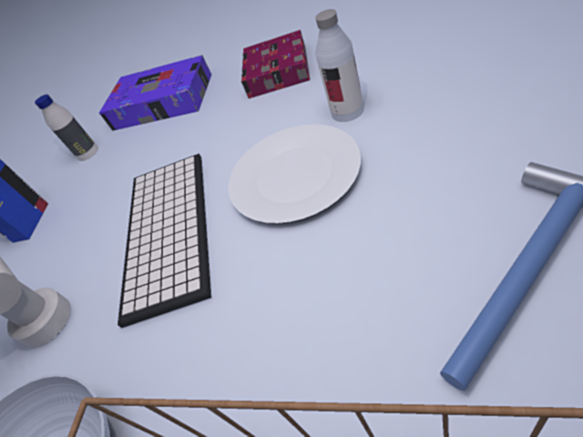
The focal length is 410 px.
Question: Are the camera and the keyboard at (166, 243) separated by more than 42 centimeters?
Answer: Yes

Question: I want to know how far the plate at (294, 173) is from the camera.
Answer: 63.2 centimeters

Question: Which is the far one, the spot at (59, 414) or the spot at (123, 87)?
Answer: The spot at (123, 87)

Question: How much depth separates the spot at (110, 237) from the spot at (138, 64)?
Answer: 42.9 centimeters

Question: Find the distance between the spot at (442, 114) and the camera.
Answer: 62.8 centimeters

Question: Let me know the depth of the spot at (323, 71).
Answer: 62.3 centimeters

